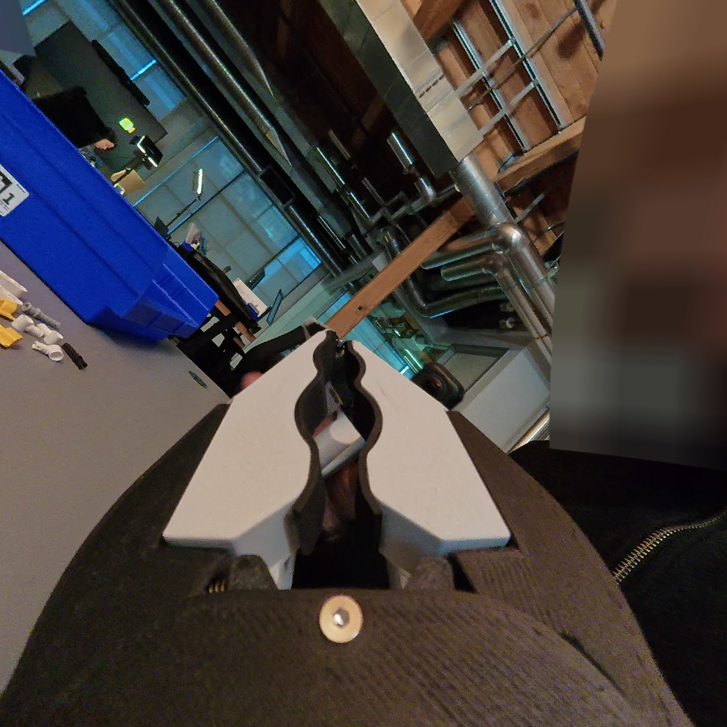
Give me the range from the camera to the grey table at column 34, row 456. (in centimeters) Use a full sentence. The camera is separated from the grey table at column 34, row 456 by 14.7 centimeters.
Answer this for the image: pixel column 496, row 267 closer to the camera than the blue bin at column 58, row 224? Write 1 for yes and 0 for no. 0
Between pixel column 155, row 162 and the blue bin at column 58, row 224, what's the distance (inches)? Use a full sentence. distance from pixel column 155, row 162 to the blue bin at column 58, row 224 is roughly 152.5 inches
